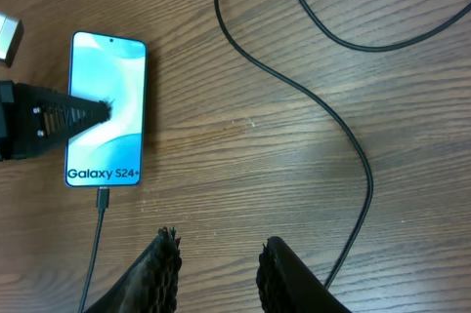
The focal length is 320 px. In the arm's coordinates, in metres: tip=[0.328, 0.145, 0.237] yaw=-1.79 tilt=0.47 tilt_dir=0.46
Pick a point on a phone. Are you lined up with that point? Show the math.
Phone: at (108, 58)
Spot straight below the gripper: (300, 154)
Gap right in the image: about -0.194 m
Gap up in the image: about 0.100 m
Image right, in the arm's axes = (cos(yaw), sin(yaw)) = (cos(-1.79), sin(-1.79)) = (-0.217, -0.976)
Image up, in the arm's axes = (-sin(yaw), cos(yaw)) = (0.976, -0.217)
Move = gap right * image right + gap up * image up = -0.194 * (-0.217, -0.976) + 0.100 * (0.976, -0.217) = (0.140, 0.168) m
New position = tip + move = (0.328, 0.145) + (0.140, 0.168) = (0.468, 0.313) m
Distance to move = sqrt(0.140^2 + 0.168^2) = 0.219 m
Lined up (within 0.02 m)? 0.219 >= 0.02, so no
